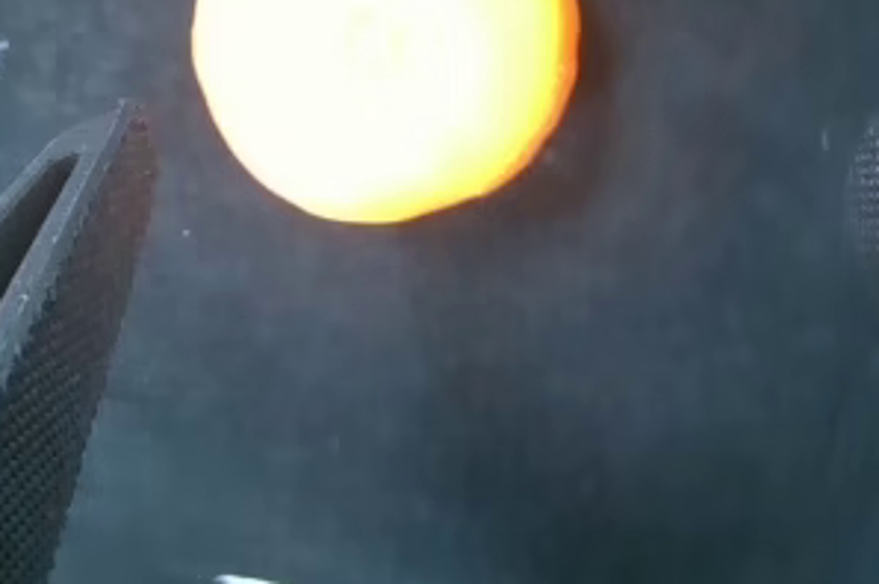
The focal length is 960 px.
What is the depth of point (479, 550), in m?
0.243
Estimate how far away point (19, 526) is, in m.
0.088
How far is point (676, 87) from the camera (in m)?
0.215
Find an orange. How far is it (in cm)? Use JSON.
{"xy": [384, 28], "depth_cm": 16.5}
